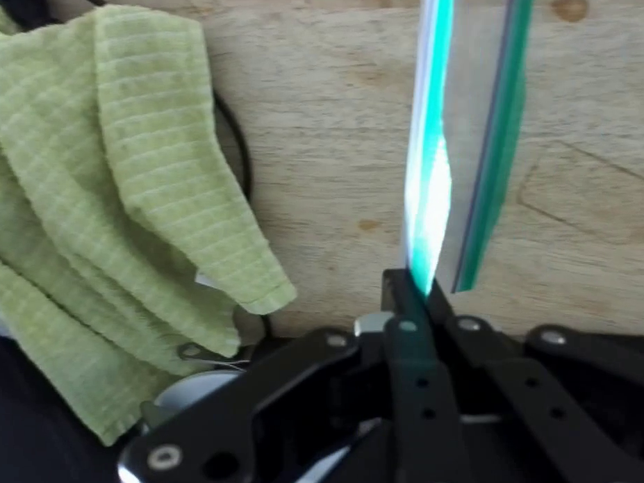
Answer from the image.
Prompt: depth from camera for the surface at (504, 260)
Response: I'd estimate 323 mm.

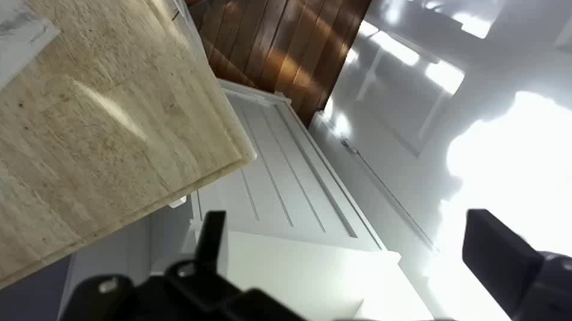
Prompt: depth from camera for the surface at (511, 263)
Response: I'd estimate 132 mm.

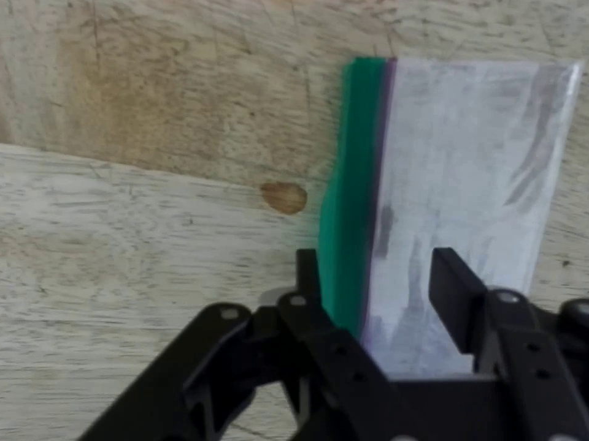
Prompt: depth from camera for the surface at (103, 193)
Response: I'd estimate 153 mm.

